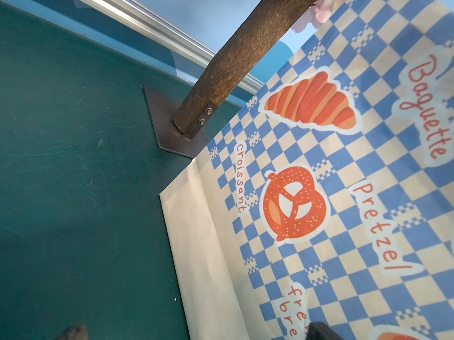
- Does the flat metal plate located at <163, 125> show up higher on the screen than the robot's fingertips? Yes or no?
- Yes.
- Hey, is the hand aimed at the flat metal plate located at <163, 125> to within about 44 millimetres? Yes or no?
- no
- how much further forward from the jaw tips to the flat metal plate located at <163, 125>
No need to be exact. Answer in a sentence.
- In the gripper's forward direction, the gap from the tips to the flat metal plate located at <163, 125> measures 32 centimetres.
